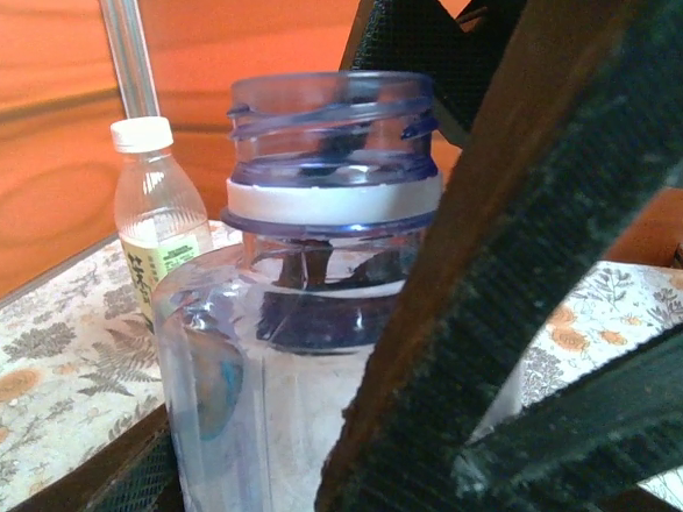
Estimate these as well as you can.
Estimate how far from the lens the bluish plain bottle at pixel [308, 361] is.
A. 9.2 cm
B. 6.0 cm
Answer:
B. 6.0 cm
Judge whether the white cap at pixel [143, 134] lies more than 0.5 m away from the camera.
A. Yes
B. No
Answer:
B. No
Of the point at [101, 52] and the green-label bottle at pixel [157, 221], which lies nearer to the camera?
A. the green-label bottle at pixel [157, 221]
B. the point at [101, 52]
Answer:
A. the green-label bottle at pixel [157, 221]
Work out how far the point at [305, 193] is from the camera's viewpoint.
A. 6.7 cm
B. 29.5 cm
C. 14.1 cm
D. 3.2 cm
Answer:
A. 6.7 cm
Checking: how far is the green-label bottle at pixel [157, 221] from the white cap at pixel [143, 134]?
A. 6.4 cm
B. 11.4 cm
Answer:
A. 6.4 cm
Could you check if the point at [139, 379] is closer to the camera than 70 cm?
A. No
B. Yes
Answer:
B. Yes
